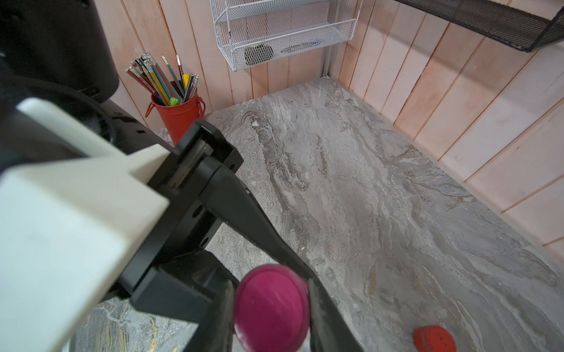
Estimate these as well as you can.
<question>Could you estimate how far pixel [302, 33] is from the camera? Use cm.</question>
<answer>I'd estimate 50.6 centimetres.</answer>
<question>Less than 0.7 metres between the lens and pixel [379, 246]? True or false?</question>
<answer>True</answer>
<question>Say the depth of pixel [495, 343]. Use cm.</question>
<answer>I'd estimate 29.7 centimetres.</answer>
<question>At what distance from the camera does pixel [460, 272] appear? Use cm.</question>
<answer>Its depth is about 34.9 centimetres.</answer>
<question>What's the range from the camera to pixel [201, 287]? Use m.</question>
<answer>0.106 metres from the camera.</answer>
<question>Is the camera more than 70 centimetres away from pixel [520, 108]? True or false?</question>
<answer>False</answer>
